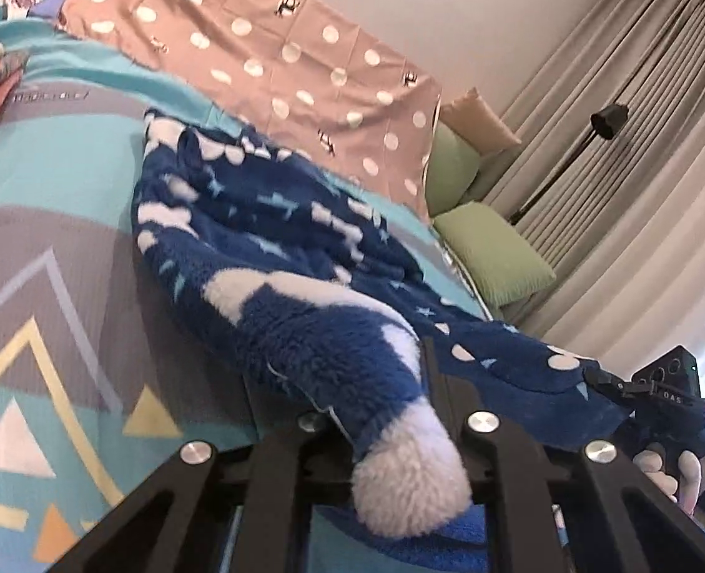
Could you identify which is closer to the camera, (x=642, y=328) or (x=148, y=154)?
(x=148, y=154)

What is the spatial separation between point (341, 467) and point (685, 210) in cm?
161.5

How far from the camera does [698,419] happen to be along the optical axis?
0.754ft

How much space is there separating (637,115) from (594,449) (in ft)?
5.74

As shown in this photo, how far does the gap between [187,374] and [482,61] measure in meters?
1.89

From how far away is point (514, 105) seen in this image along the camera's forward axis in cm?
175.4

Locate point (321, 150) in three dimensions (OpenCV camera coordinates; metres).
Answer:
(-0.098, -0.400, 1.096)

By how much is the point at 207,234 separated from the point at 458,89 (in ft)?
5.59

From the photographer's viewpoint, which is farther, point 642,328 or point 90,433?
point 642,328

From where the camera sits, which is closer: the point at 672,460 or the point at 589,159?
the point at 672,460

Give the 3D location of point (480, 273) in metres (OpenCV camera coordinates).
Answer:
(0.466, -0.044, 1.356)

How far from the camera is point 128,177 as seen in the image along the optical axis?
1.125 feet

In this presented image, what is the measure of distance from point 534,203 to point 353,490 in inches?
69.60

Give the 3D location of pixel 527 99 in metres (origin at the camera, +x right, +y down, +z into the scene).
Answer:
(0.904, -0.975, 1.696)

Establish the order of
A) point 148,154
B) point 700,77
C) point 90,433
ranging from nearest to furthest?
point 90,433, point 148,154, point 700,77

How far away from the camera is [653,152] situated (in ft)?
3.69

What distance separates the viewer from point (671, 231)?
3.543 ft

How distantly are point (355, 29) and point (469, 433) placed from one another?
1.54 m

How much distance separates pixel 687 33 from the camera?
3.101 feet

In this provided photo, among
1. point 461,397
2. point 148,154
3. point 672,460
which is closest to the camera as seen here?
point 461,397

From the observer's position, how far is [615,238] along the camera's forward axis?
1.25 meters

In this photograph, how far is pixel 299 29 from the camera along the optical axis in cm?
112.0

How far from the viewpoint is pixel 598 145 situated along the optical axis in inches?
52.25
